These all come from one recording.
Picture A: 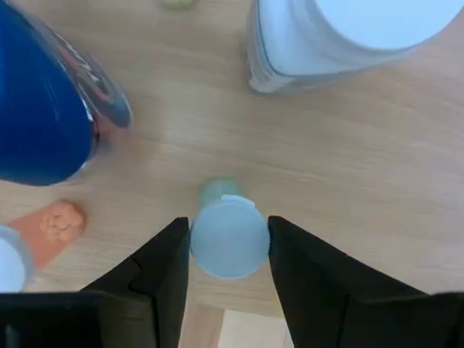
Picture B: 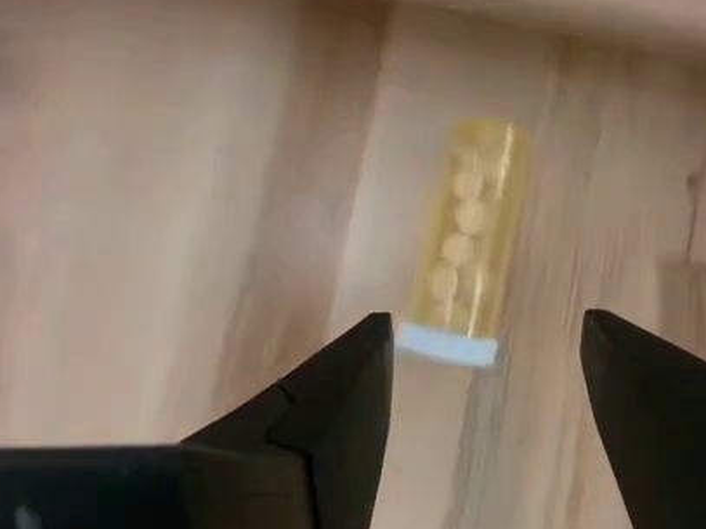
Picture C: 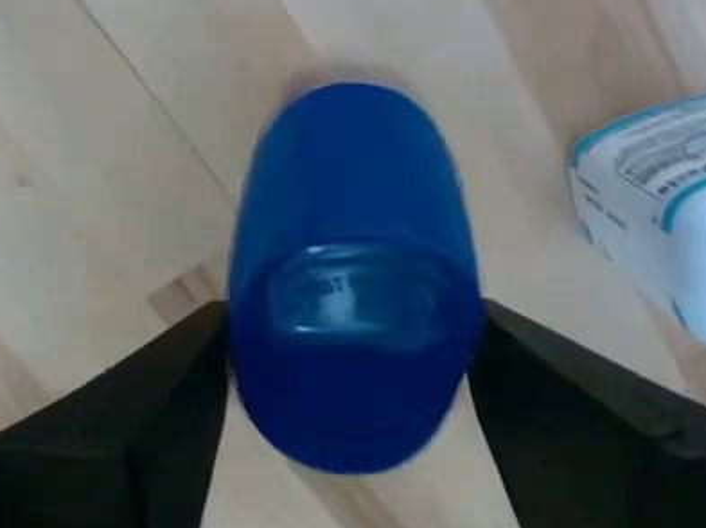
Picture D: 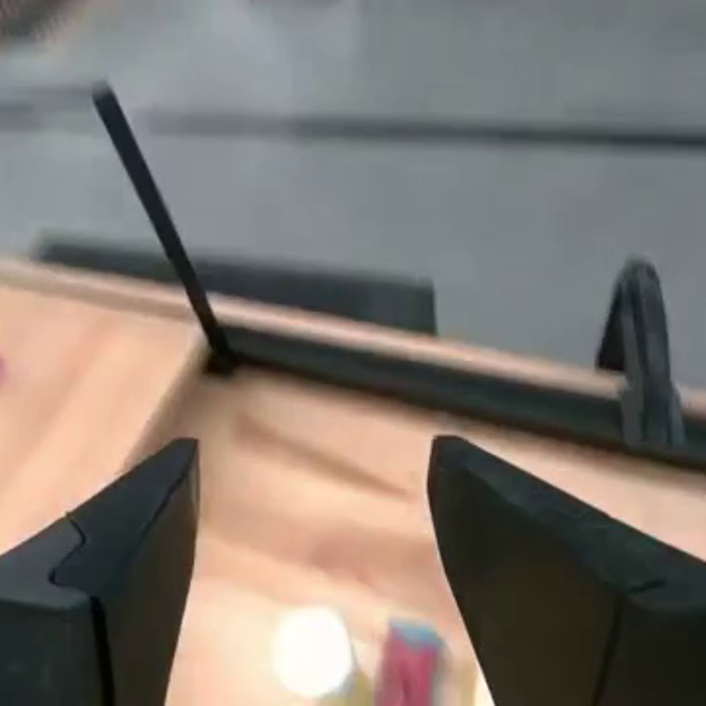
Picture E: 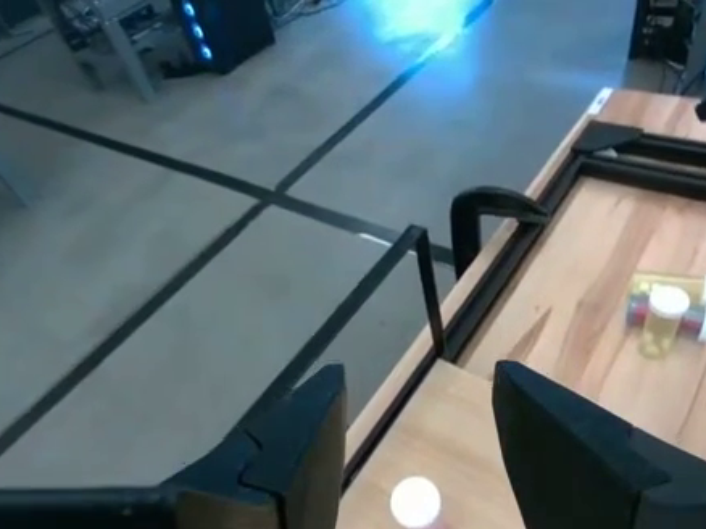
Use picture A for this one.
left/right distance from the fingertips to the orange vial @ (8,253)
Left: 75mm.

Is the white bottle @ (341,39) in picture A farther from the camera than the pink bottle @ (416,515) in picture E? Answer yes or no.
No.

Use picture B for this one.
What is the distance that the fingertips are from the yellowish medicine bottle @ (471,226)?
58mm.

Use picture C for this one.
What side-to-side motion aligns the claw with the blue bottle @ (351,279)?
Left: 3mm.

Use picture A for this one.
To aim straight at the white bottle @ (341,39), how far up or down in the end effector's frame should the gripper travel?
Up: 61mm.

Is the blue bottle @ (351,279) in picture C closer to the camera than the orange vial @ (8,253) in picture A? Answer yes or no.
Yes.

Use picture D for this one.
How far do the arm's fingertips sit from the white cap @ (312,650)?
130mm.

